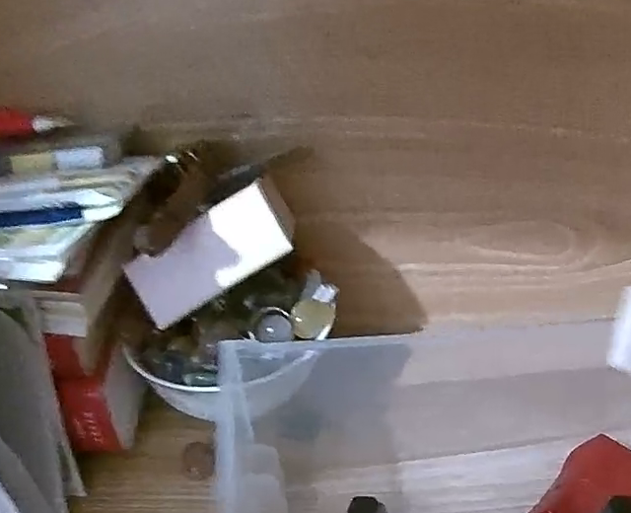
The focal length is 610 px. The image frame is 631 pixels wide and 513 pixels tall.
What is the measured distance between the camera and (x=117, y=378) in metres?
0.273

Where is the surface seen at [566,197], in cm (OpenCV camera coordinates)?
(14.2, -3.7, 32.7)

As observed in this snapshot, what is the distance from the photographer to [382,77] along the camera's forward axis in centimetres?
29.7

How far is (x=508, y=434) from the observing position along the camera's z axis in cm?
27.4

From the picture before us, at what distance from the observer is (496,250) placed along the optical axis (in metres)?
0.344

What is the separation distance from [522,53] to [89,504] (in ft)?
1.009

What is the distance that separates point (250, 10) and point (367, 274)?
0.163 metres

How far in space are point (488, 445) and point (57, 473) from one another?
0.209 metres

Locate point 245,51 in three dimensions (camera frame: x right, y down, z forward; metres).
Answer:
(-0.039, -0.101, 0.291)

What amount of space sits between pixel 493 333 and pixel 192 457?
0.157 metres

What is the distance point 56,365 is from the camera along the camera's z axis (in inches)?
9.74

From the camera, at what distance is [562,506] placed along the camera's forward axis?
21.6 cm

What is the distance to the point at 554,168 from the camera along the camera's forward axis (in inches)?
12.51

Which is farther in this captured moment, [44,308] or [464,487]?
[464,487]

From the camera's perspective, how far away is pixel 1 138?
0.287 metres

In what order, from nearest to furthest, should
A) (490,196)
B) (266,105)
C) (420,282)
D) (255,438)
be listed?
(255,438), (266,105), (490,196), (420,282)

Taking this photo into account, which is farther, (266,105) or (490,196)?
(490,196)
